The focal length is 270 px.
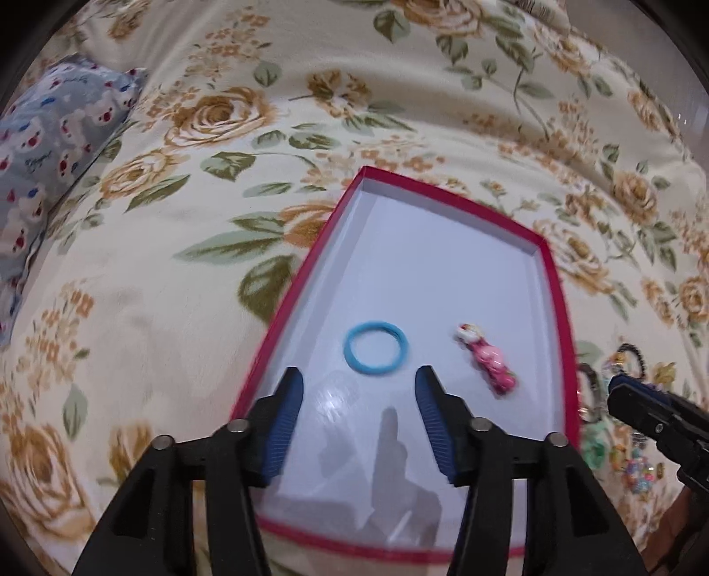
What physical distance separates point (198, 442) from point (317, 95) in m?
0.444

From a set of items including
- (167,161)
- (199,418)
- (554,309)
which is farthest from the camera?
(167,161)

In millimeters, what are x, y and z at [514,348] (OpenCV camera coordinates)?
(123, 36, 189)

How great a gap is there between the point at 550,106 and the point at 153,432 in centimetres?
67.3

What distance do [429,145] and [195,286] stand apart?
1.122ft

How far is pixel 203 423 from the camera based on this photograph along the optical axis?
129 millimetres

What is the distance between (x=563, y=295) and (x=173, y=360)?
313 mm

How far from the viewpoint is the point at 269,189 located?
262mm

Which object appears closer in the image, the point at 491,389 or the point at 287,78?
the point at 491,389

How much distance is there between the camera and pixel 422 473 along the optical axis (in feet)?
0.435

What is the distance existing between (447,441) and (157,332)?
7.52 inches

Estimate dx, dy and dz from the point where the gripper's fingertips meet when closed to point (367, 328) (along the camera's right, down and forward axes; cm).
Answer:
(0.6, -1.9, 4.6)

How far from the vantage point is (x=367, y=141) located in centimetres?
32.6

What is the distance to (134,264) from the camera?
0.187m

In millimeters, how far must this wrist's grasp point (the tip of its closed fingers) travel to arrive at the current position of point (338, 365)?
33

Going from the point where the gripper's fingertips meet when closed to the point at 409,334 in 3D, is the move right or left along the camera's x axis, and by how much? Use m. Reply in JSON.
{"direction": "right", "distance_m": 0.034}

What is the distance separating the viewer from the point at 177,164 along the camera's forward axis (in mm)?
276

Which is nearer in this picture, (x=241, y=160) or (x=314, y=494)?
(x=314, y=494)

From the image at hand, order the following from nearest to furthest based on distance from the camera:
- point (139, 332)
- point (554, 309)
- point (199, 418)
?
point (199, 418) → point (139, 332) → point (554, 309)

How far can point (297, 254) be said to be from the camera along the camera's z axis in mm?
200

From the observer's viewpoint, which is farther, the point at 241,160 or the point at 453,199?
the point at 241,160

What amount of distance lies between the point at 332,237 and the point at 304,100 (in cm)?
29.1

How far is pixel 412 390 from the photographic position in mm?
160

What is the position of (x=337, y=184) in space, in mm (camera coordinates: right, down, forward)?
(-23, -127, 272)

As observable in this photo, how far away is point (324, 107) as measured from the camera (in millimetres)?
331

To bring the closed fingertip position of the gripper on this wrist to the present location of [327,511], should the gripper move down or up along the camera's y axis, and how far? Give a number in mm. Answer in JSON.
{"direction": "down", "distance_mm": 77}

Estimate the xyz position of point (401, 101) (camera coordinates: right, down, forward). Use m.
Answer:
(0.066, -0.317, 0.339)
